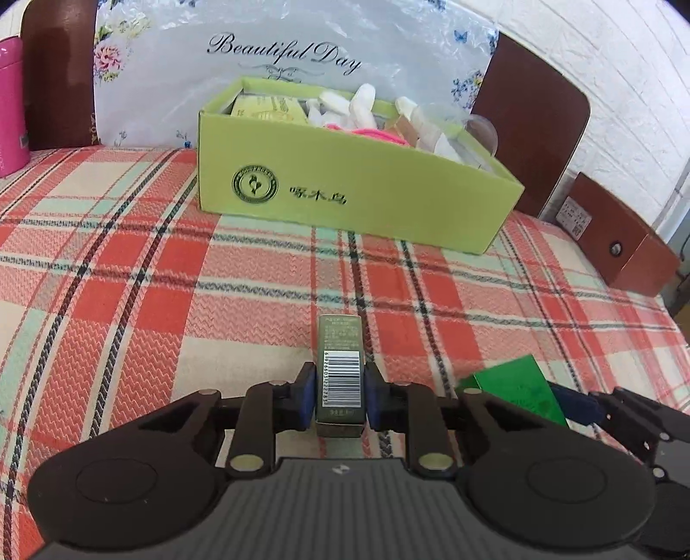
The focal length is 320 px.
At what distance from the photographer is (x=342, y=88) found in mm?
312

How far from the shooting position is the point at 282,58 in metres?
0.279

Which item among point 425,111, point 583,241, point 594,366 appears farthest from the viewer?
point 583,241

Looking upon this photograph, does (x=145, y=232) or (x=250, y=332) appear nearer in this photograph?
(x=250, y=332)

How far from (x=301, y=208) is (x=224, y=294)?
3.89 inches

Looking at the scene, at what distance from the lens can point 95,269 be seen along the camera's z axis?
17.7 cm

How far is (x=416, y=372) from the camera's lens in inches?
7.61

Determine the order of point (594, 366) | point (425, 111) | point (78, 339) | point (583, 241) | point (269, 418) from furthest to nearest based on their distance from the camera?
point (583, 241)
point (425, 111)
point (594, 366)
point (78, 339)
point (269, 418)

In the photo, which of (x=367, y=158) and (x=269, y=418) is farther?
(x=367, y=158)

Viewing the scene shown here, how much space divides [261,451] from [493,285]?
0.917 ft

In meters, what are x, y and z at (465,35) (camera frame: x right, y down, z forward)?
(0.147, -0.300, 0.264)

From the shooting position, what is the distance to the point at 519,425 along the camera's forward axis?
2.96 inches

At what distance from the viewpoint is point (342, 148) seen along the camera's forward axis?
0.702 feet

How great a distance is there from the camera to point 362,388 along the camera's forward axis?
0.417ft

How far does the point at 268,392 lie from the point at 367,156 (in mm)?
185

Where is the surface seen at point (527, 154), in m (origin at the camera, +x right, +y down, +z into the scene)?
(0.276, -0.203, 0.383)

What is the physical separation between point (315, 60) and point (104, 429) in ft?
1.230

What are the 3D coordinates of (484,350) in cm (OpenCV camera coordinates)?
(11.0, 4.5, 22.3)

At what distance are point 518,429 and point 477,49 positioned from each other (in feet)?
1.324

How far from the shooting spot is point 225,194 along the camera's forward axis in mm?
234

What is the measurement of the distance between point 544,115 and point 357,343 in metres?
0.440

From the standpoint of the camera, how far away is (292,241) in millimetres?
246

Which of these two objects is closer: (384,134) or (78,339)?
(78,339)
